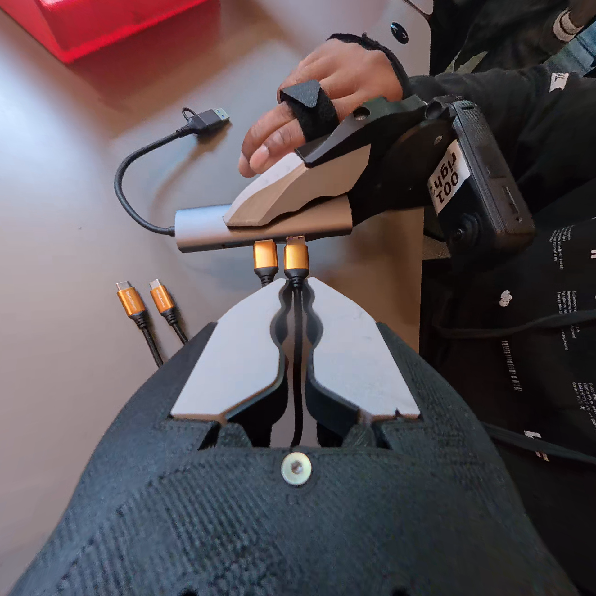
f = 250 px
Question: Which of the orange USB plug located at (296,261) and the spot at (95,119) is at the front, depth-wise?
Answer: orange USB plug located at (296,261)

Question: hey which is further back, the grey hub located at (200,225) or the spot at (560,257)
Answer: spot at (560,257)

Question: Tell me the distance from the viewpoint to the red box located at (113,22). (Unit: centimetres) A rough figure will do.
Answer: 19

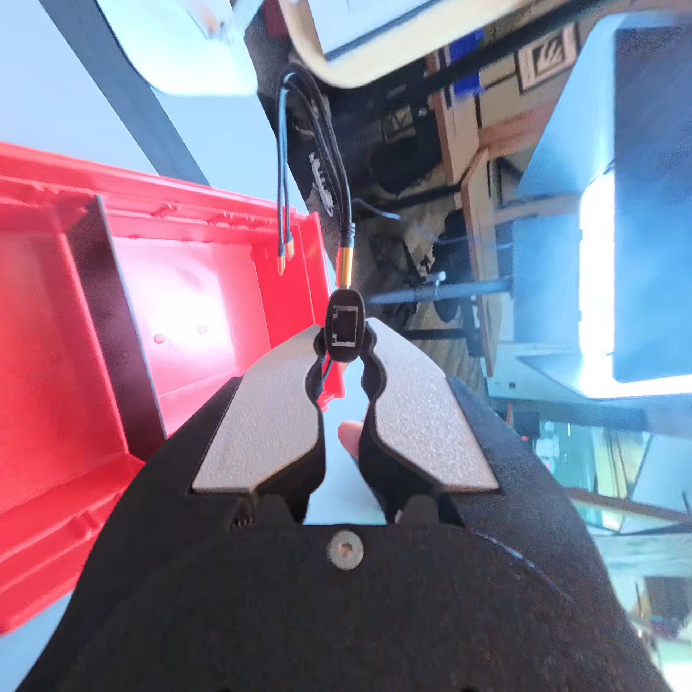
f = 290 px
Question: Which of the red bin located at (93,337) and the spot at (472,353) is at the front, depth-wise?
Answer: red bin located at (93,337)

Question: hey which is further back, the spot at (63,67) or the spot at (406,218)
Answer: spot at (406,218)

Question: Tell me the distance from the viewpoint to the gold-collared plug located at (343,269). (Unit: centimetres) A rough figure will do.
Answer: 12

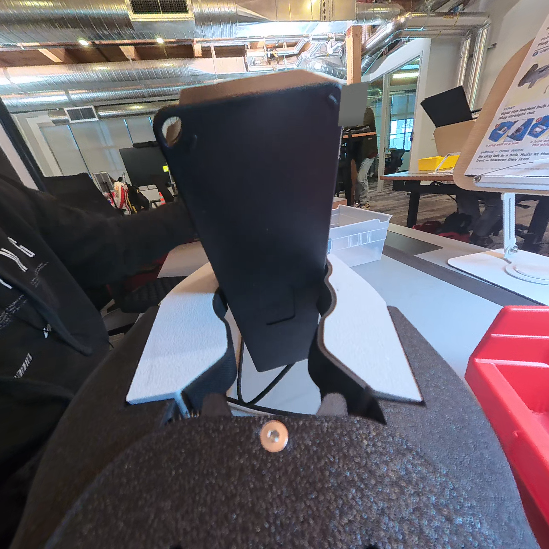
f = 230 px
Question: Which of the white stand located at (511,261) and the flat black hub located at (252,193) is at the front, depth-wise?
Answer: flat black hub

Question: hey which is further back, the spot at (146,221) or the spot at (467,75)
Answer: spot at (467,75)

Question: Tell me the distance from the viewpoint to the spot at (480,347). (Unit: centimetres) A rough figure will do.
Answer: 20

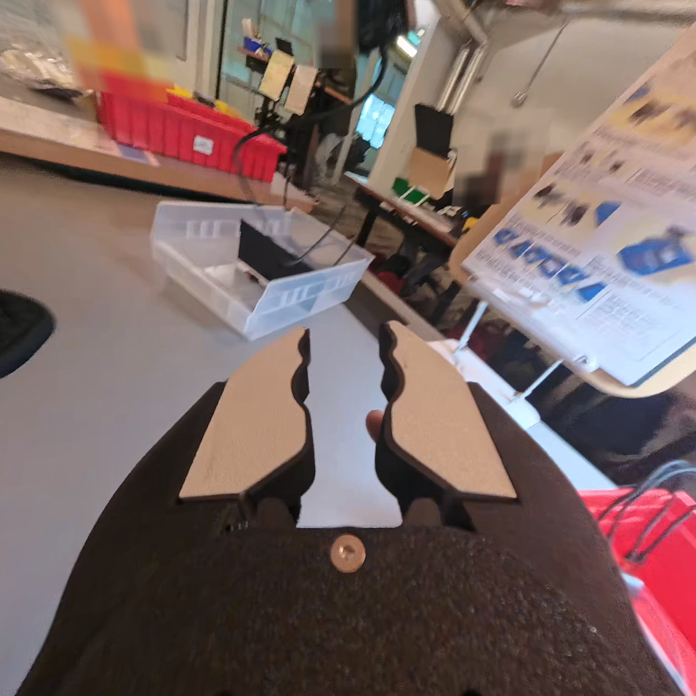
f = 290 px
Question: Which of the black divider located at (267,255) and the spot at (635,27) is at the front, depth-wise?
Answer: black divider located at (267,255)

Question: hey which is further back, the spot at (197,455) or the spot at (419,290)
Answer: spot at (419,290)

Question: Tell me the distance from the viewpoint to the spot at (356,417). (Unit: centimetres) A rough figure will do.
Answer: 37

